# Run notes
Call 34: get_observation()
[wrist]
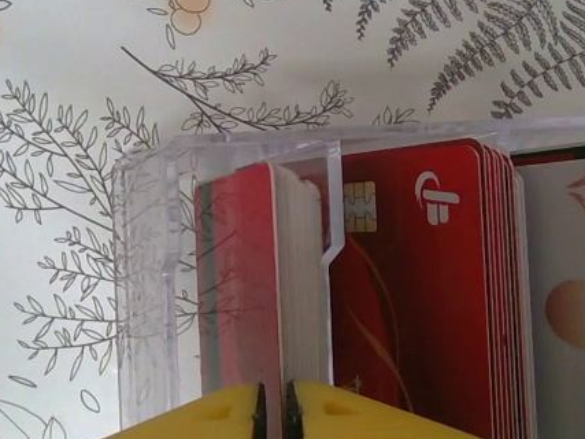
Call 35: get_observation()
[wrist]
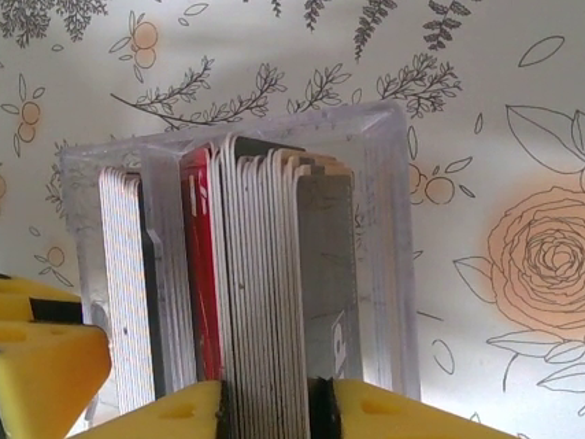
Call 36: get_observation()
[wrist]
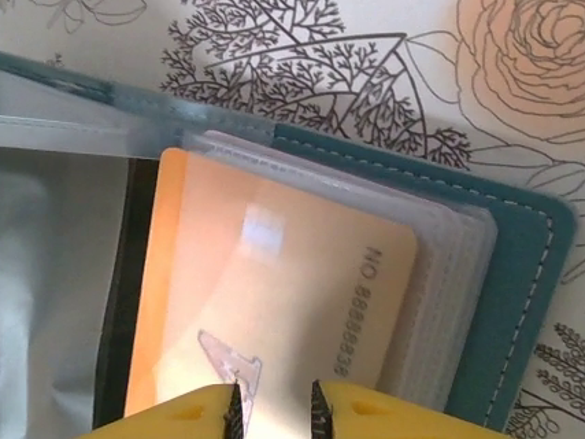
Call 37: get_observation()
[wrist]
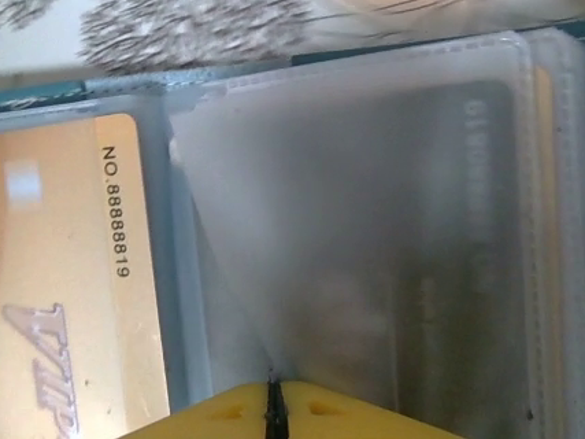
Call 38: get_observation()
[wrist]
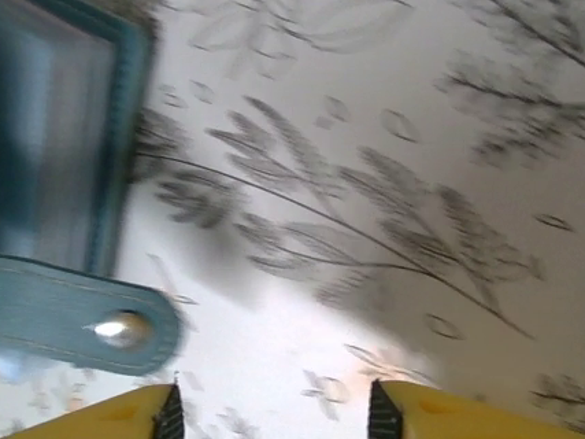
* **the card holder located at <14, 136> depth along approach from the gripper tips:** 4.5 cm
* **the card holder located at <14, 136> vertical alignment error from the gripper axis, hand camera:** 3.5 cm up
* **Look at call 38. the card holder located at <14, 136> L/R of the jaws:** left
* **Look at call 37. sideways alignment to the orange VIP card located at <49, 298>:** 4.7 cm left
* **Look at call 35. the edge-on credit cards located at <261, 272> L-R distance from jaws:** 0.3 cm left
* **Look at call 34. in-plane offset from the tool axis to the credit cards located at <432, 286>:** 2.9 cm right; 1.5 cm up
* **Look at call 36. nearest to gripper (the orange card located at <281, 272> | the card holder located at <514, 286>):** the orange card
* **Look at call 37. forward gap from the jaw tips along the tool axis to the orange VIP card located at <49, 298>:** 2.2 cm
